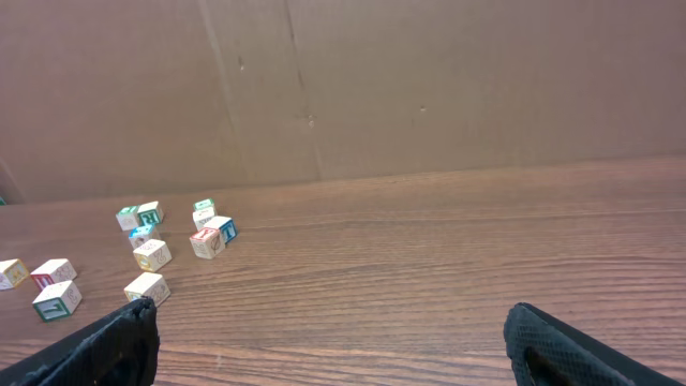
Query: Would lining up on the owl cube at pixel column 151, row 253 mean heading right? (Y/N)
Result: N
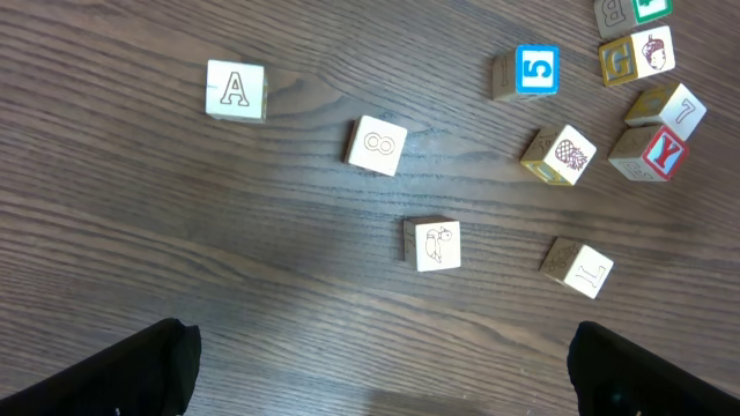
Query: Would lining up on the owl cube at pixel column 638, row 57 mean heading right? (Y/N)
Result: Y
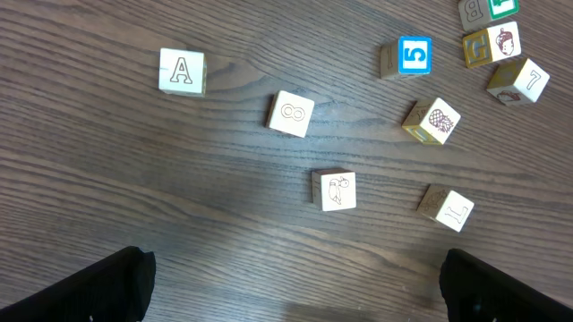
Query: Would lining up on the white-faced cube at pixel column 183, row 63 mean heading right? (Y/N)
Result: N
